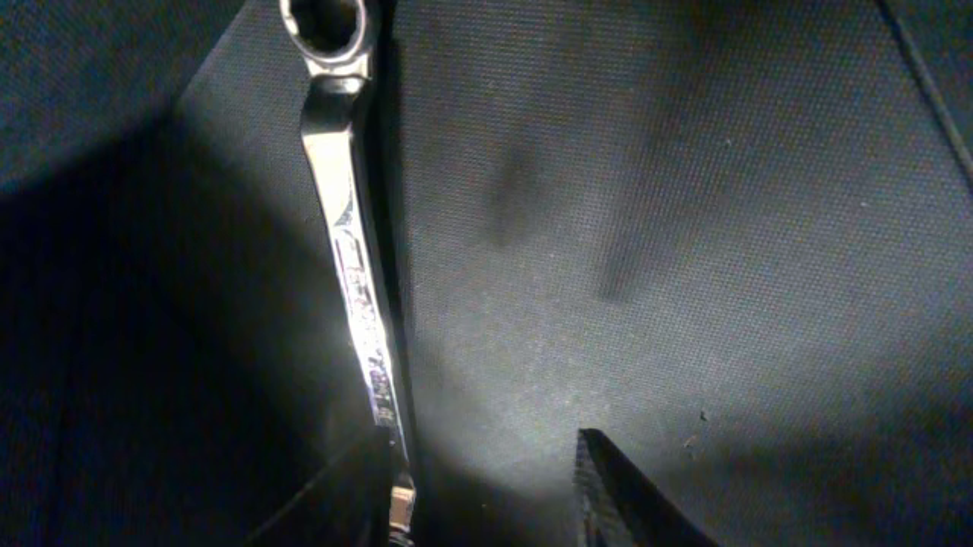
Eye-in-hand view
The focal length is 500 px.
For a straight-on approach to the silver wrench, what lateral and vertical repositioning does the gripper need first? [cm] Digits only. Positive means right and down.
[-2.9, -7.5]
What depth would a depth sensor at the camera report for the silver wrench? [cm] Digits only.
9.6
